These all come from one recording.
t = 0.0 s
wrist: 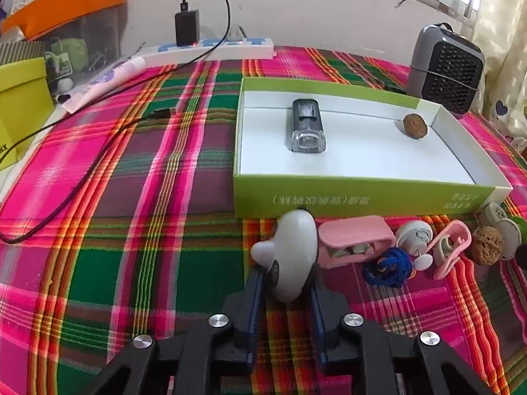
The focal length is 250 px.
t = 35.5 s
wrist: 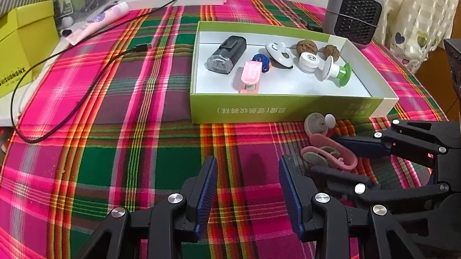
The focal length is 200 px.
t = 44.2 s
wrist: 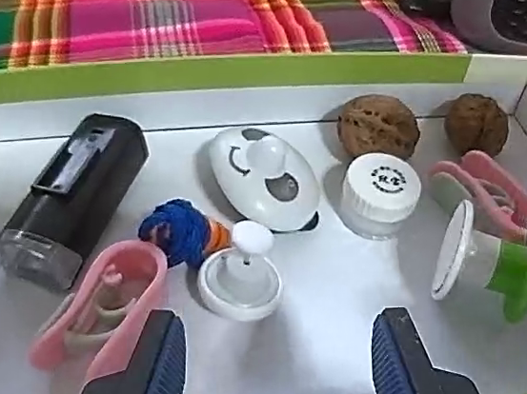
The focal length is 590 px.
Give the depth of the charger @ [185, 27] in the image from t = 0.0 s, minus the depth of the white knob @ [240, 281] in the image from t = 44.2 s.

138 mm

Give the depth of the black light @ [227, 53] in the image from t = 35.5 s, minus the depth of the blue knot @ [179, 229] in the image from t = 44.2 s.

36 mm

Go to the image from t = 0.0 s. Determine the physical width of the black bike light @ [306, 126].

24 mm

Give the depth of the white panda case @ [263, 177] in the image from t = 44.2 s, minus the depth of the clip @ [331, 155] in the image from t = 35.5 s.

45 mm

